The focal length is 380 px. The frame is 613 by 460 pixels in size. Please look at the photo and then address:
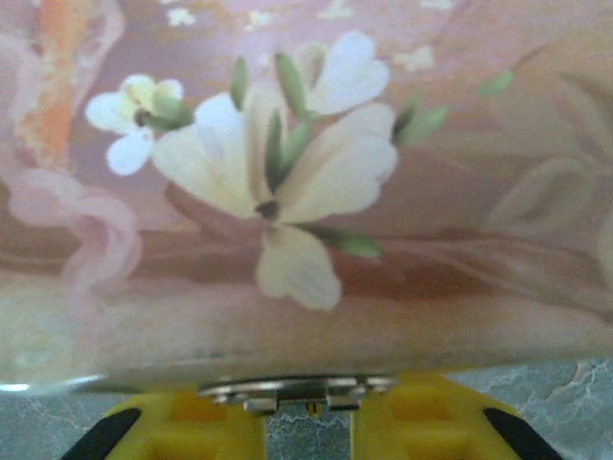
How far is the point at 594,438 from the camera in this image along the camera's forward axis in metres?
0.106

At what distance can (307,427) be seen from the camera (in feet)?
0.362

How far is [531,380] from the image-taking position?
4.35 inches

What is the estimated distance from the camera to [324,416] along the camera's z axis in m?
0.111

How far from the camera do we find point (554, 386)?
11.0 centimetres

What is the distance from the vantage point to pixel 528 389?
0.361 feet

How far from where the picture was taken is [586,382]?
0.359 ft

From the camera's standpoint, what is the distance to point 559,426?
0.351ft

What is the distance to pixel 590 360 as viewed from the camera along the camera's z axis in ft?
0.364
